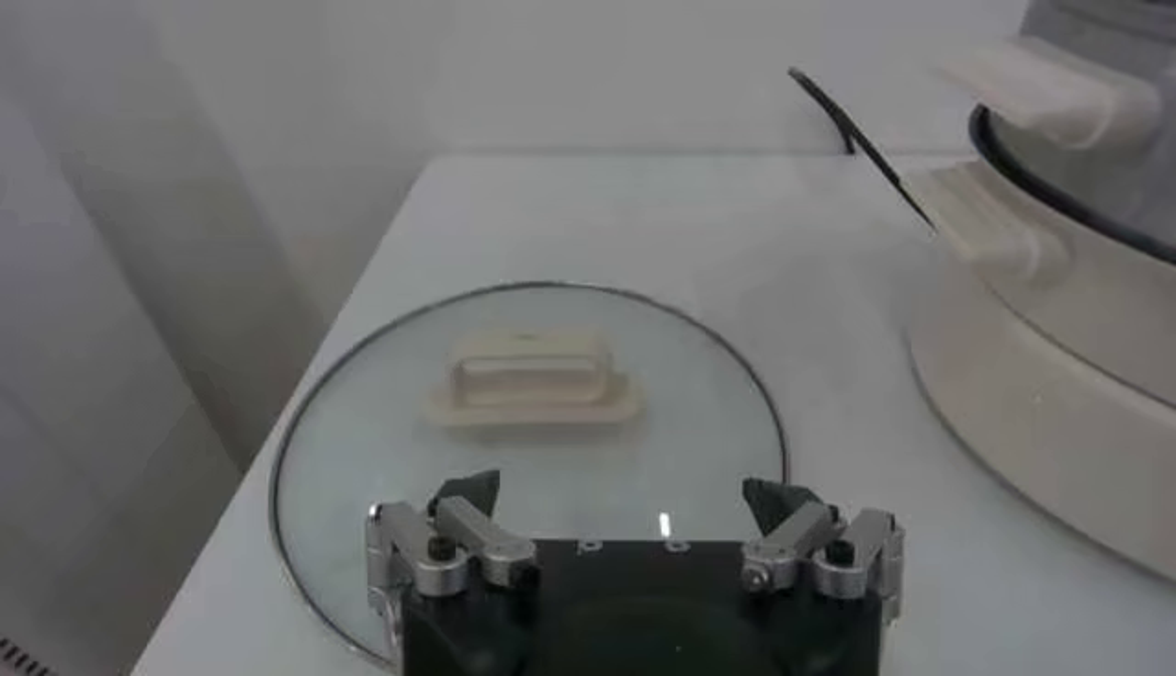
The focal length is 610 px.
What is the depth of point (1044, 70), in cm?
23.5
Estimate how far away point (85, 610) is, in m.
0.52
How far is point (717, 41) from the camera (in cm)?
57.7
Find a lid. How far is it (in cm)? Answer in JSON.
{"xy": [634, 474], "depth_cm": 32.8}
